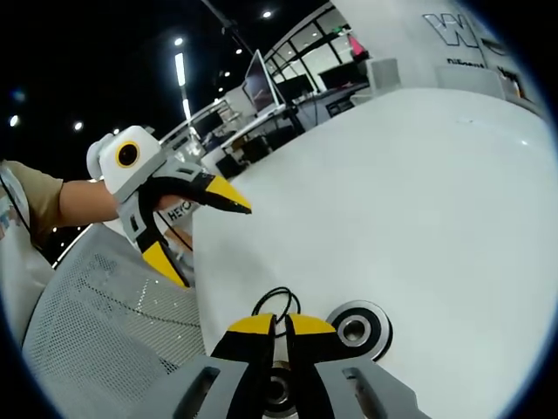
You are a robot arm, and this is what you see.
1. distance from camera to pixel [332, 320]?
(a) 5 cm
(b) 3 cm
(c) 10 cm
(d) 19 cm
(c) 10 cm
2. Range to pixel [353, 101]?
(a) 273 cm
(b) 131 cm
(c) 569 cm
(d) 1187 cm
(b) 131 cm
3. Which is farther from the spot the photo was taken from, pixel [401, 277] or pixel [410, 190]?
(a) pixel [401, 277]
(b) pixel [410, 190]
(b) pixel [410, 190]
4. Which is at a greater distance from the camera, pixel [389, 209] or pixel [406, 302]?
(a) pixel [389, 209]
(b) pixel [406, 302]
(a) pixel [389, 209]
